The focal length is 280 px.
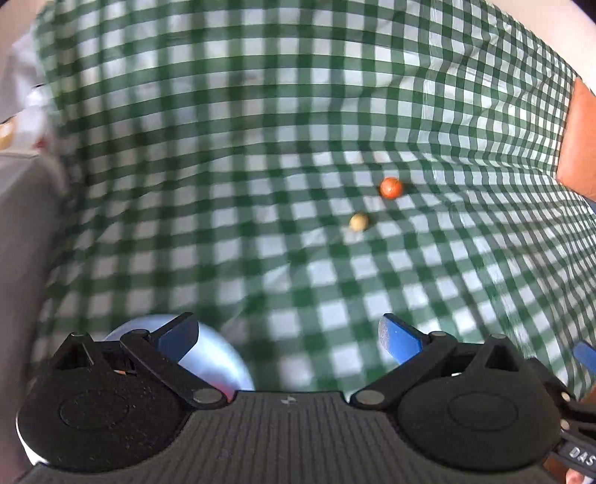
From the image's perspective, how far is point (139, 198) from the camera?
1.282 ft

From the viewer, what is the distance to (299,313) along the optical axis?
1.030ft

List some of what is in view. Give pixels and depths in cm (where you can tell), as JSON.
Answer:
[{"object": "pale blue bowl", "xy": [208, 357], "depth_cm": 26.0}, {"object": "small orange-red fruit", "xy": [390, 187], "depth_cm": 42.3}, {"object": "orange-brown panel", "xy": [579, 141]}, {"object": "smaller pale yellow fruit", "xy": [359, 222], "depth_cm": 38.1}]

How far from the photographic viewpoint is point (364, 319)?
1.030ft

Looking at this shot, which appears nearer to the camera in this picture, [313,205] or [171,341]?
[171,341]

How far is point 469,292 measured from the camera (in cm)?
34.4

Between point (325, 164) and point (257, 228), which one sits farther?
point (325, 164)

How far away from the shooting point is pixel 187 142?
43.2cm

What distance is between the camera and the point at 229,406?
5.6cm

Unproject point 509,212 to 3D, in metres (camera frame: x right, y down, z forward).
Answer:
(0.471, -0.079, 0.458)

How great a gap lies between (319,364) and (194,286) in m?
0.172

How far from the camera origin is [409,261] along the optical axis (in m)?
0.366

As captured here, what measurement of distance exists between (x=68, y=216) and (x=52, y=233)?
49mm

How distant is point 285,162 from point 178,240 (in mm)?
222

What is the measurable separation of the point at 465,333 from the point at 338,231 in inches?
9.04

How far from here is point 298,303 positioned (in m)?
0.321

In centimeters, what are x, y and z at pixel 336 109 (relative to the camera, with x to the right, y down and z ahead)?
(8.3, -25.2, 45.2)

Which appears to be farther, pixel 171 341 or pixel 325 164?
pixel 325 164
